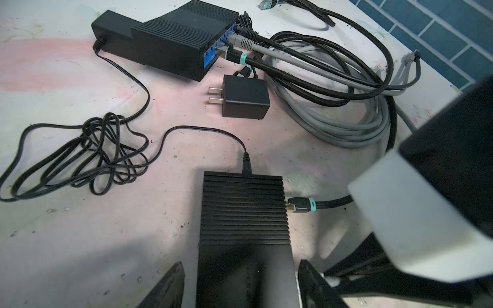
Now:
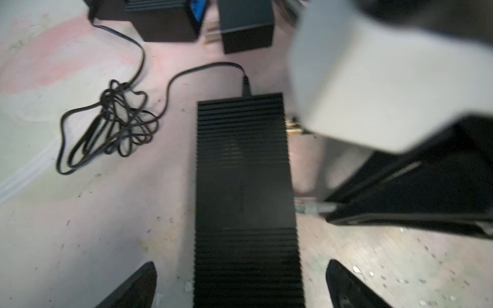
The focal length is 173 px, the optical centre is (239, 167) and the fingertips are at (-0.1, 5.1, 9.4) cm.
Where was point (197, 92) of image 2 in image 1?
[192, 142]
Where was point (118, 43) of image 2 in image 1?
[118, 76]
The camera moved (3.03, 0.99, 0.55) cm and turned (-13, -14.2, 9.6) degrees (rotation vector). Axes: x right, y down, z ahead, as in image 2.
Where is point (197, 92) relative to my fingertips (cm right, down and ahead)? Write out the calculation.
Same point in image 1: (192, 142)
Lens distortion: small
Without the rotation = (192, 142) rotated by (13, 14.2, -9.6) degrees = (228, 107)
Shift in x = 228 − 197 = 31 px
Pixels from centre = 228 − 239 = -11 px
Depth = (focal length × move right − pixels from centre × move ahead) / shift = (173 × 3.03 − (-11) × 0.55) / 31 = (524.19 − (-6.05)) / 31 = 530.24 / 31 = 17.1 cm
Right of the camera ≈ -4.3 cm
Down from the camera ≈ -7.1 cm
From the fingertips = (right, down, depth) − fingertips = (-4.3, -7.1, 17.1) − (-0.1, 5.1, 9.4) = (-4.2, -12.2, 7.7) cm
Between the fingers? no
